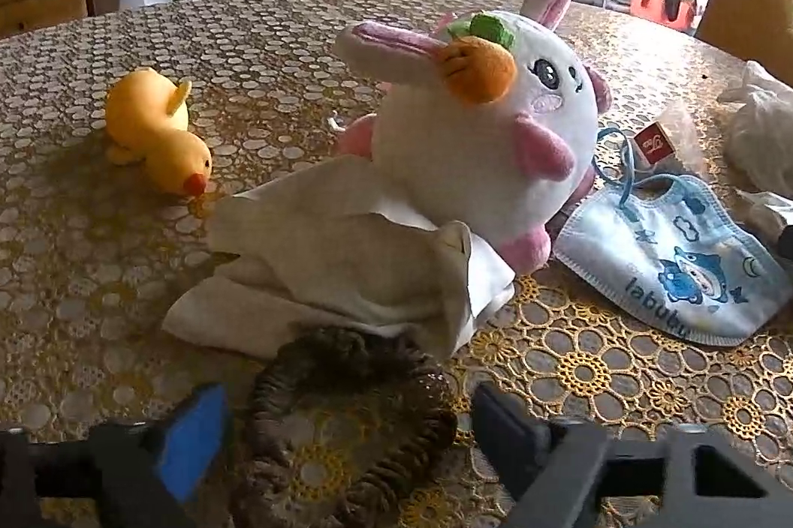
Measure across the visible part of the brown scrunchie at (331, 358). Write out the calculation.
Real span ≈ 5.3 cm
Edges: (248, 426), (434, 462)
Apparent span = √((434 - 248)² + (462 - 426)²) = 189 px
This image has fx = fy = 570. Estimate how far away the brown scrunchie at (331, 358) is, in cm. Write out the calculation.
Distance from the camera = focal length · real span / apparent span = 570 · 5.3 / 189 = 16.0 cm
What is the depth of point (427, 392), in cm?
16.7
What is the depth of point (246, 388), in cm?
17.1
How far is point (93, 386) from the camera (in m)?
0.166
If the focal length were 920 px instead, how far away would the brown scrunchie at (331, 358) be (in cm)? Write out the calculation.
Distance from the camera = focal length · real span / apparent span = 920 · 5.3 / 189 = 25.8 cm
